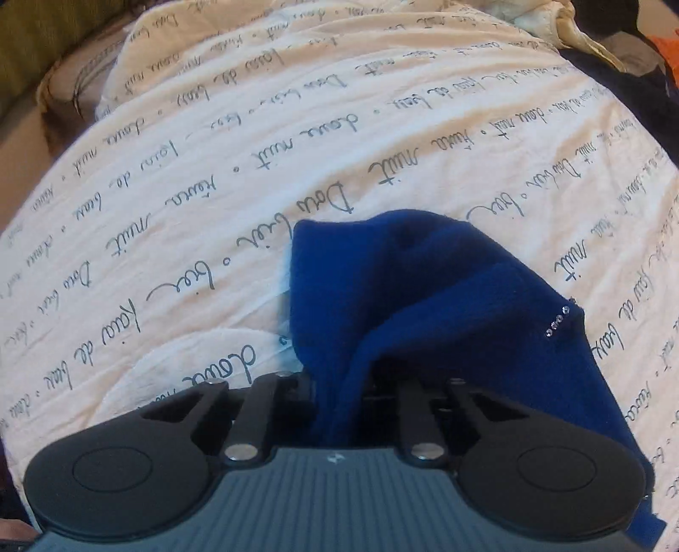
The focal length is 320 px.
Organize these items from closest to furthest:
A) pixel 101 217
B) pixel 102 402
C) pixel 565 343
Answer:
pixel 565 343
pixel 102 402
pixel 101 217

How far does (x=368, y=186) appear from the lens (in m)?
0.219

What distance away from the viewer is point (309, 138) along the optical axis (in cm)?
23.8

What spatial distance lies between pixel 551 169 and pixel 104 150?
1.471ft

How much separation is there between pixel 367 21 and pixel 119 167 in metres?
0.333

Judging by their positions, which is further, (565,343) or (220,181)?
(220,181)

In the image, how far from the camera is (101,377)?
0.175 meters

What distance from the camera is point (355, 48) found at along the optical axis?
0.280 meters

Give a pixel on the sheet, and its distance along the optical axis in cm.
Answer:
(212, 170), 23.0 cm

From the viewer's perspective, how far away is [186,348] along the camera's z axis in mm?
183

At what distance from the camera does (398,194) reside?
0.217m

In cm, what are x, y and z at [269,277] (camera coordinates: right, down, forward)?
(-4.4, -0.5, 19.8)

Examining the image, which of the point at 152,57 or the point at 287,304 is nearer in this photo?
the point at 287,304

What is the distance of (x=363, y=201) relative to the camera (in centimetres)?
21.5

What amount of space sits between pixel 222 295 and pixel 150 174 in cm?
14.4

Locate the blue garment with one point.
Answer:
(403, 289)

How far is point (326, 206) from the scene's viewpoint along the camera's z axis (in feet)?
0.702

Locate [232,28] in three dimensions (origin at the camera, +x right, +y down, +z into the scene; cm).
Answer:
(-14.5, -35.2, 31.1)

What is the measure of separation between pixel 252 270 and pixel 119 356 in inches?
4.64
